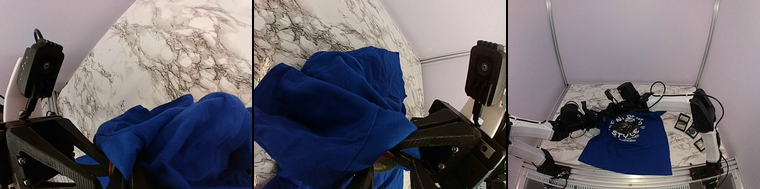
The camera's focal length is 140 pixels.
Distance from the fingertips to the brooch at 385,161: 0.6 centimetres.
